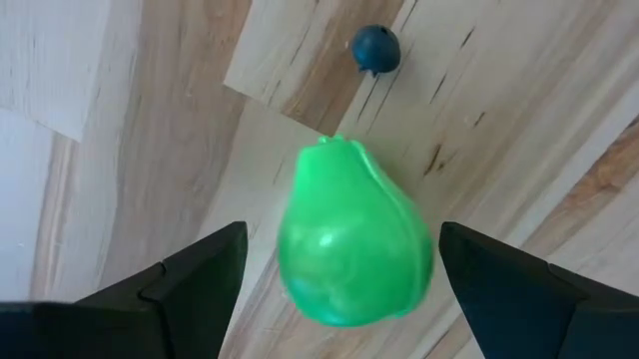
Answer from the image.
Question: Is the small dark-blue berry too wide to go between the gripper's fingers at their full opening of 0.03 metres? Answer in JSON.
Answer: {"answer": false}

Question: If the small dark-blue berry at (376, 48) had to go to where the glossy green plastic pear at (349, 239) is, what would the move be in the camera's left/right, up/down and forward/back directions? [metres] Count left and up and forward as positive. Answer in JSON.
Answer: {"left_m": 0.009, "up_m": -0.057, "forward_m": -0.005}

